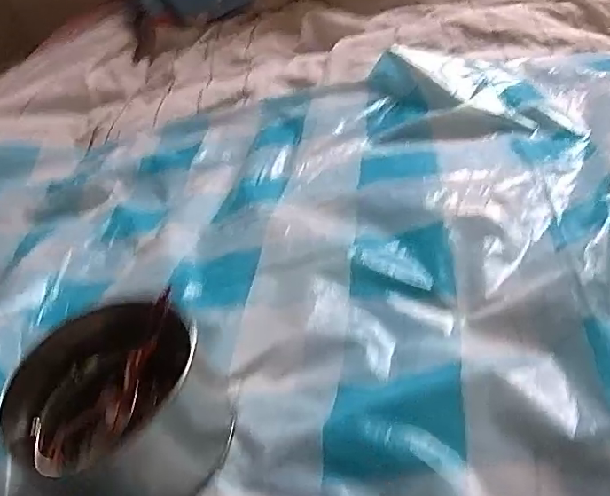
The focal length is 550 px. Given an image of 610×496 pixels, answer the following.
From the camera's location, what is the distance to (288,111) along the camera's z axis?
0.534 meters

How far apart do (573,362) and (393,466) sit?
8.2 centimetres

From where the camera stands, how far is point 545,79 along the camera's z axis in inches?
17.38

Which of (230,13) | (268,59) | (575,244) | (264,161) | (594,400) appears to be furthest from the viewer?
(230,13)

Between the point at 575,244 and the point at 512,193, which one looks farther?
the point at 512,193

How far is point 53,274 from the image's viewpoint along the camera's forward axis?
37.2 centimetres

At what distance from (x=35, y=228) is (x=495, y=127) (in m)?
0.425

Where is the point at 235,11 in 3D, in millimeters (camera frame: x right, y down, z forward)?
(-106, -427, 903)

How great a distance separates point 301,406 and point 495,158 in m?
0.229

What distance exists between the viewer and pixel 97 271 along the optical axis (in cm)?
38.0

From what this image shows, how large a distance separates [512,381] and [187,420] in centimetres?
12.7

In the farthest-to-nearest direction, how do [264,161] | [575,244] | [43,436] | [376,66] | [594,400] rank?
1. [376,66]
2. [264,161]
3. [575,244]
4. [43,436]
5. [594,400]

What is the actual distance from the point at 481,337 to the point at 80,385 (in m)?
0.190

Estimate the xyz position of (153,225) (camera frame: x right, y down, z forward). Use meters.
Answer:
(-0.117, -0.020, 0.420)

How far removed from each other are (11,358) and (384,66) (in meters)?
0.410

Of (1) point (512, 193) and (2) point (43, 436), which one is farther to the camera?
(1) point (512, 193)

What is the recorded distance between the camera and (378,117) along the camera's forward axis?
0.469 meters

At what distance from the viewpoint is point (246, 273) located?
0.319 meters

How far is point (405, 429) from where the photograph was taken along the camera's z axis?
0.196 m

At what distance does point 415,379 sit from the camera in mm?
217

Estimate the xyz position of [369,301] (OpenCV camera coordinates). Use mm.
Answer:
(32, 26, 273)

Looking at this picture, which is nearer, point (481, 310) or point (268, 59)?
point (481, 310)

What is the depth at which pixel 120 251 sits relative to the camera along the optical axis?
1.306ft
